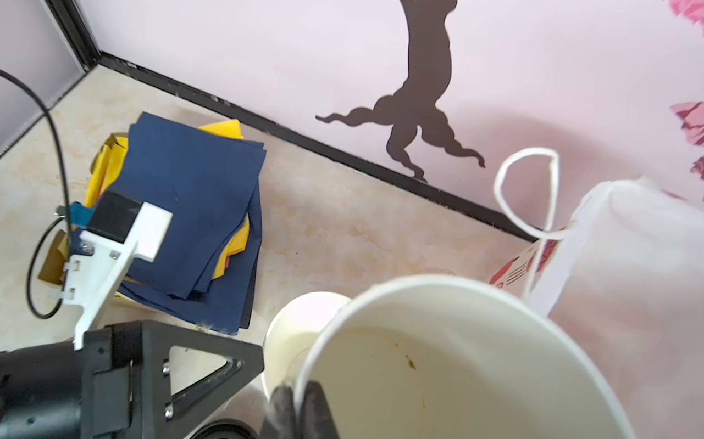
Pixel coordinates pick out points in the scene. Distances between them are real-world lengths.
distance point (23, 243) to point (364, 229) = 46.3 centimetres
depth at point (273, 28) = 48.1 centimetres
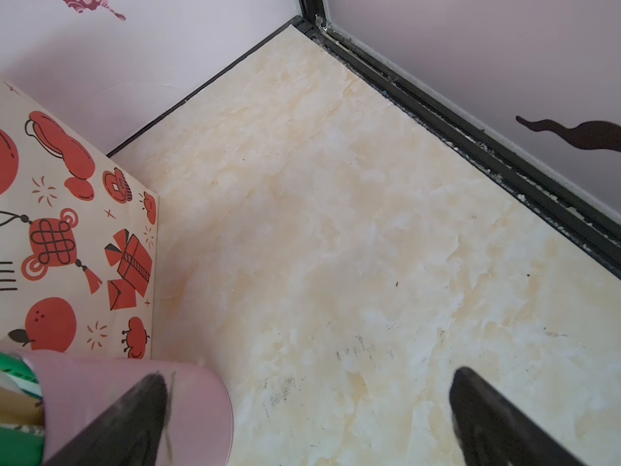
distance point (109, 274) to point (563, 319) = 36.8 centimetres
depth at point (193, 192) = 37.1 centimetres
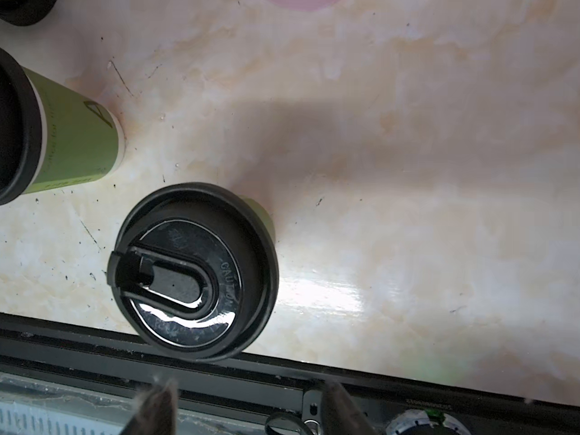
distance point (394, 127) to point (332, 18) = 8.8 centimetres
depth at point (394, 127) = 23.9 centimetres
